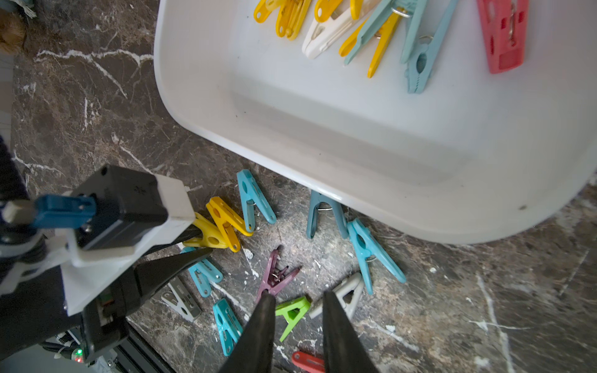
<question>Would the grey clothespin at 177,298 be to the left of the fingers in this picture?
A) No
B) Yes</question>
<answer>B</answer>
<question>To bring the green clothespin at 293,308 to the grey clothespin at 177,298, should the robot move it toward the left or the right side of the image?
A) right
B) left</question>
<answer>B</answer>
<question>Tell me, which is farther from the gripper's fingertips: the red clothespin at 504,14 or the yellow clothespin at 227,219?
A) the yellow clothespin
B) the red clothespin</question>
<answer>B</answer>
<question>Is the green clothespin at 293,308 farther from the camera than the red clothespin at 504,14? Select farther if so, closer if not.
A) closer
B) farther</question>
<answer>B</answer>
